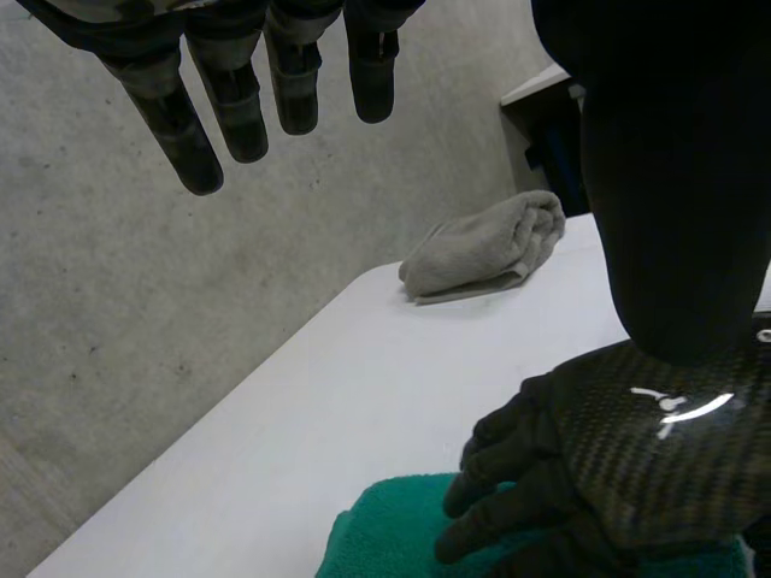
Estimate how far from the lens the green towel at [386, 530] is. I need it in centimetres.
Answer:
27.7 centimetres
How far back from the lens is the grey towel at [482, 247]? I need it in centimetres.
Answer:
58.6 centimetres
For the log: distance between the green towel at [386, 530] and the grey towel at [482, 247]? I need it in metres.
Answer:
0.385 metres
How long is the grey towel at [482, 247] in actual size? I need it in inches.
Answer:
9.5 inches
